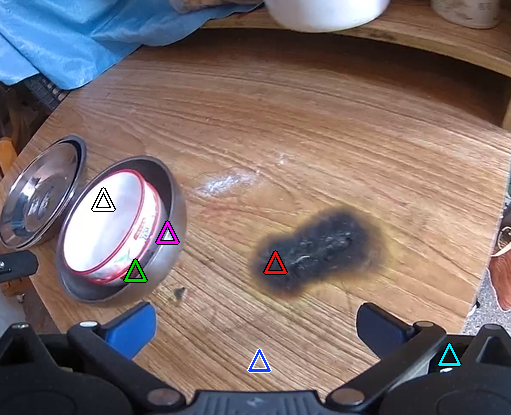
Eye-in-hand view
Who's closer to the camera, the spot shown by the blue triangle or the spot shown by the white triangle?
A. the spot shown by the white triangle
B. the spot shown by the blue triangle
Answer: B
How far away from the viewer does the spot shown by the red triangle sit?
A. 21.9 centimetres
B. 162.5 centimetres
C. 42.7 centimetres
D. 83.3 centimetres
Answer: A
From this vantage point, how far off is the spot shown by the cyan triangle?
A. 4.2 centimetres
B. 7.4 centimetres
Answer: B
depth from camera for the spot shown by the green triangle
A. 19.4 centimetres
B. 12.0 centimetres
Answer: A
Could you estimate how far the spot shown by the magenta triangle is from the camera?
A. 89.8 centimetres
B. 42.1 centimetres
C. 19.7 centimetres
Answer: C
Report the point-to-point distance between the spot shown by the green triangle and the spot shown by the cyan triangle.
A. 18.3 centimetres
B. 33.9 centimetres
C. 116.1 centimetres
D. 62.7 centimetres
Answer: A
